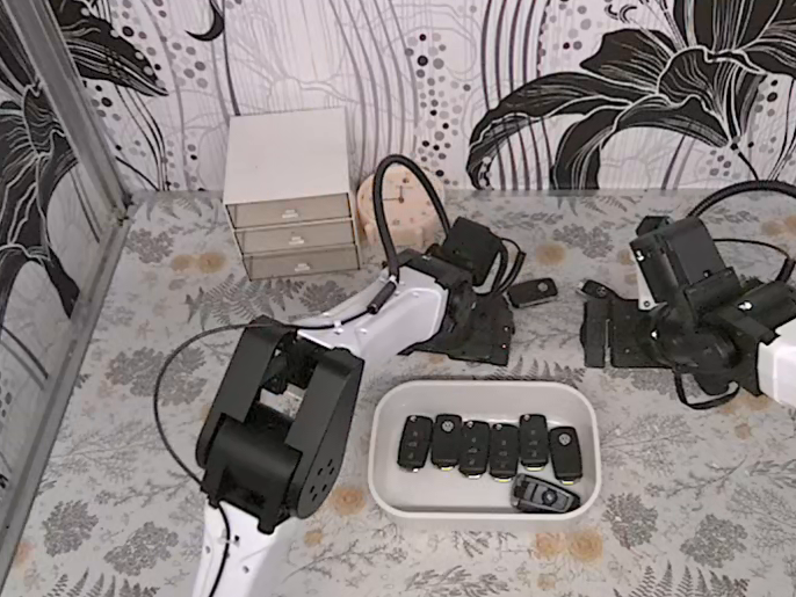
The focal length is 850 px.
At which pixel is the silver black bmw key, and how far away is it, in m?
(529, 490), 0.926 m
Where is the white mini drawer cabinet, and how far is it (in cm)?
(286, 173), 105.3 cm
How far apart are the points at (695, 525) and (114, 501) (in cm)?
64.1
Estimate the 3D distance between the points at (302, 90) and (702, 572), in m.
0.772
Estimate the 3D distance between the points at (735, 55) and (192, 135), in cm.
74.6
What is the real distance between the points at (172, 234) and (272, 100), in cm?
24.2
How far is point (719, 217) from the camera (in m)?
1.204
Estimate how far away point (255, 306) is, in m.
1.107
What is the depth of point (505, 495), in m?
0.940
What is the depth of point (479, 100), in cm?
115.7
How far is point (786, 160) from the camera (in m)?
1.240
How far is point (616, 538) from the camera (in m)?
0.907
